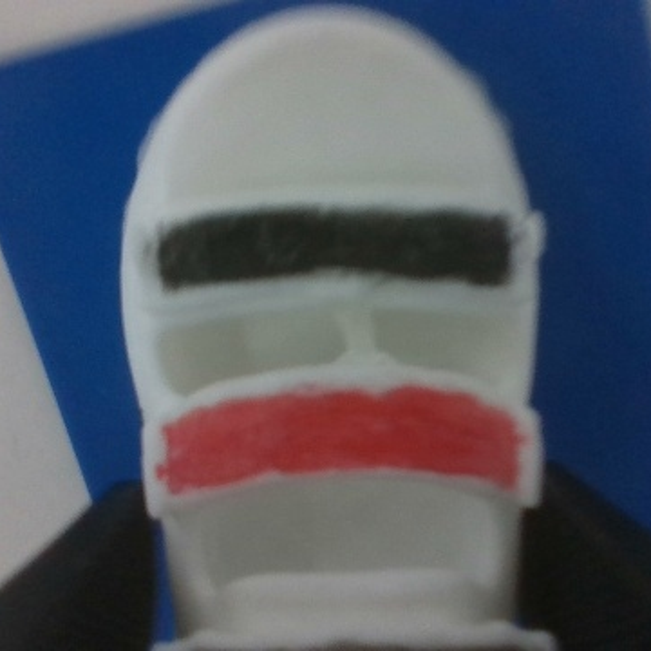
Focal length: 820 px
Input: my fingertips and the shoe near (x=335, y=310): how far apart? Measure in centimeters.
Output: 3.9
